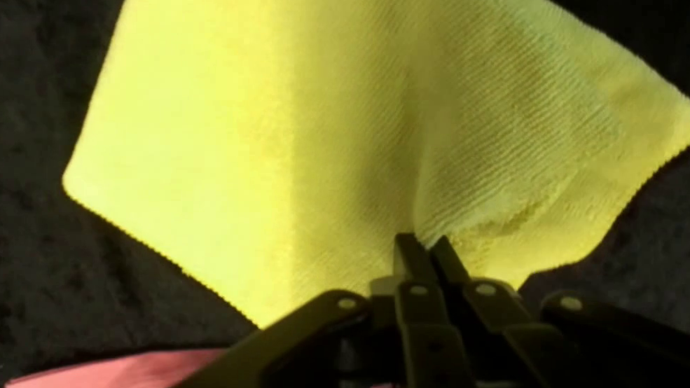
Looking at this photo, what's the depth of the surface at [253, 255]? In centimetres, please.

~19.7 cm.

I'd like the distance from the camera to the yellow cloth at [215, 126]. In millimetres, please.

~195 mm.

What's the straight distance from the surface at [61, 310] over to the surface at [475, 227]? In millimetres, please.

~218 mm.

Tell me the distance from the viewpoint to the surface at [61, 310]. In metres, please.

~0.261 m.

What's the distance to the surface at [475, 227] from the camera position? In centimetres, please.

~16.3 cm.

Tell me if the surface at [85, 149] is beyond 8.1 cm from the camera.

Yes.

